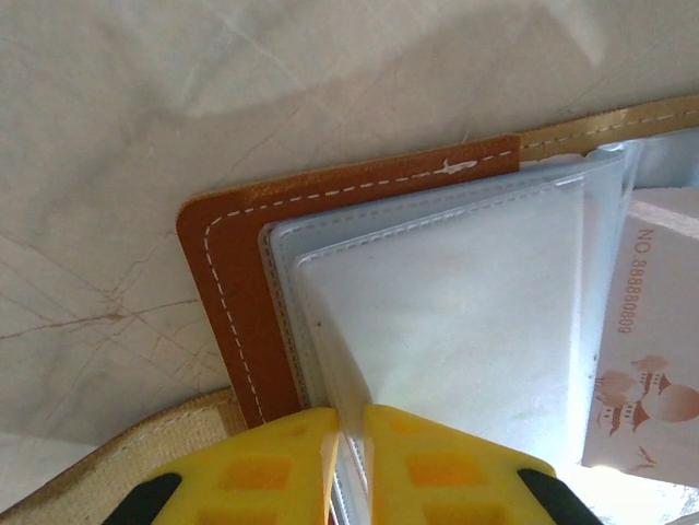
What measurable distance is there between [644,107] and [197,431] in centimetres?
10.7

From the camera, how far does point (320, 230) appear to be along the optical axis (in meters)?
0.070

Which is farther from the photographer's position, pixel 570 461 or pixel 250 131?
pixel 570 461

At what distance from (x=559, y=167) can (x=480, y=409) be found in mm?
54

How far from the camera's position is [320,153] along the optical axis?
0.229 ft

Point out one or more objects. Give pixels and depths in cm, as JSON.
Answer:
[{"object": "marbled table", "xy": [164, 88], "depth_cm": 6.0}]

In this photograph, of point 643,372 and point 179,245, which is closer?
point 179,245

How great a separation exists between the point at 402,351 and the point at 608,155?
0.052 metres

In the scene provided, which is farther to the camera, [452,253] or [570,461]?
[570,461]

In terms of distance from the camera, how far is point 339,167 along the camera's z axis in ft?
0.227

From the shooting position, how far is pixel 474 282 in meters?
0.080

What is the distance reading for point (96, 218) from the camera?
67 millimetres

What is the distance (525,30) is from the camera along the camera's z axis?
2.67 inches

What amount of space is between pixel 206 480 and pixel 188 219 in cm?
3.9

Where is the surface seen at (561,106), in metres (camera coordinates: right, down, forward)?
(0.039, -0.028, 0.076)

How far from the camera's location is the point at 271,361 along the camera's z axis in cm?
8.1

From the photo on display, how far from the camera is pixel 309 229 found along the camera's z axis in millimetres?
69

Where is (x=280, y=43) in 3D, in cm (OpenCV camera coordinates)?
(-0.9, -3.2, 6.1)
